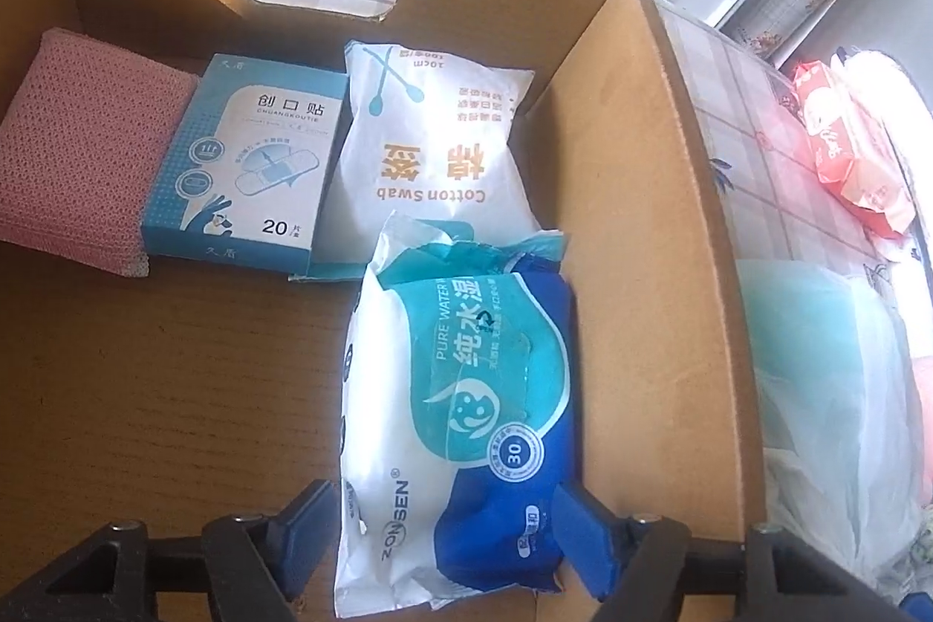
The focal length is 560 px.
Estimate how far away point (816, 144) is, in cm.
40.9
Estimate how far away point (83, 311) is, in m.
0.199
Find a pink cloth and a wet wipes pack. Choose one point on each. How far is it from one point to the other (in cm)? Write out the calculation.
Pink cloth: at (94, 114), depth ≈ 18.4 cm
Wet wipes pack: at (457, 433), depth ≈ 18.2 cm
Gap in the image plane ≈ 19.9 cm
Depth gap = 18.4 − 18.2 = 0.2 cm
Total distance = √(gap in the image plane² + depth gap²) = √(19.9² + 0.2²) = 19.9 cm
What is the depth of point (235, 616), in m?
0.066
